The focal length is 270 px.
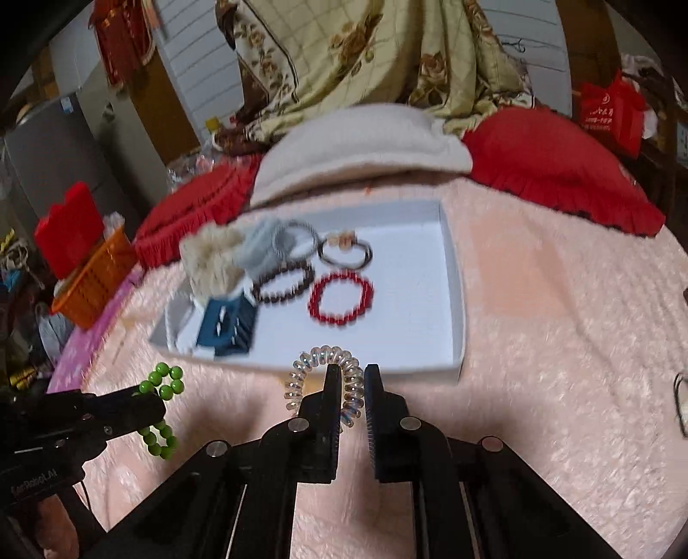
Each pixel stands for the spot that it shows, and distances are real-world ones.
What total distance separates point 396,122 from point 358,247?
241mm

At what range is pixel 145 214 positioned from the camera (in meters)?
1.398

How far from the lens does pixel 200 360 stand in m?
0.237

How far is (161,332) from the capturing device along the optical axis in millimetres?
276

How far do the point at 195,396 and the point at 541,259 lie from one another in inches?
14.96

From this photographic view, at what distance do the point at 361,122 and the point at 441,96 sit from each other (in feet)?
1.916

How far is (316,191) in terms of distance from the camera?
0.442 metres

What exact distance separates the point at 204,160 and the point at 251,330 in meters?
0.958

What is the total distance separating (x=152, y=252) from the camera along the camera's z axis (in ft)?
1.467

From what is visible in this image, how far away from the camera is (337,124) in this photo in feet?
1.266

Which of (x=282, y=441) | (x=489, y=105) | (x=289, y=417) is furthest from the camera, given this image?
(x=489, y=105)

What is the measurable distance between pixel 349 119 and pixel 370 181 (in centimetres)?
12.3

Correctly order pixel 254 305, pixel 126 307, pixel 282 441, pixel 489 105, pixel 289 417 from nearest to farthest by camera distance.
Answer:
pixel 282 441 < pixel 289 417 < pixel 254 305 < pixel 126 307 < pixel 489 105

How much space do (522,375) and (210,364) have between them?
0.282 metres

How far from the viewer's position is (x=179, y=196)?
461 millimetres

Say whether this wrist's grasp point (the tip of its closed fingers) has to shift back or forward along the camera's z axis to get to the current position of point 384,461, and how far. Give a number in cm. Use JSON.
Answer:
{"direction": "back", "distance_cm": 6.1}

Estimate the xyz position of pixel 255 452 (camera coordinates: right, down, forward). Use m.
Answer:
(-0.026, 0.042, 0.065)

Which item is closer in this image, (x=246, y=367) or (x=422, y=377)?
(x=422, y=377)

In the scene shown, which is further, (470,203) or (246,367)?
(470,203)

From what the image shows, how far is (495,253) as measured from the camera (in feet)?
0.776

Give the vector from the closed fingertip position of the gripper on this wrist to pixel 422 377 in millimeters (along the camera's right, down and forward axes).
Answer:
(51, 13, 43)

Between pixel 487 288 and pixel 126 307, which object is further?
pixel 126 307

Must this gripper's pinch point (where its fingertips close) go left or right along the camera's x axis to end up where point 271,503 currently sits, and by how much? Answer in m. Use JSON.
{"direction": "left", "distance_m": 0.019}

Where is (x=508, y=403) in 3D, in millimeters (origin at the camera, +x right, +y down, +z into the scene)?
(114, 69, 152)

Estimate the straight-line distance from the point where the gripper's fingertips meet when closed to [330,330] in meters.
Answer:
0.109

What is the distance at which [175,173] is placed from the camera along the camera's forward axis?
0.754 m

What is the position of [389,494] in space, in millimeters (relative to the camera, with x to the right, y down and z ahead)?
(28, 122, 138)
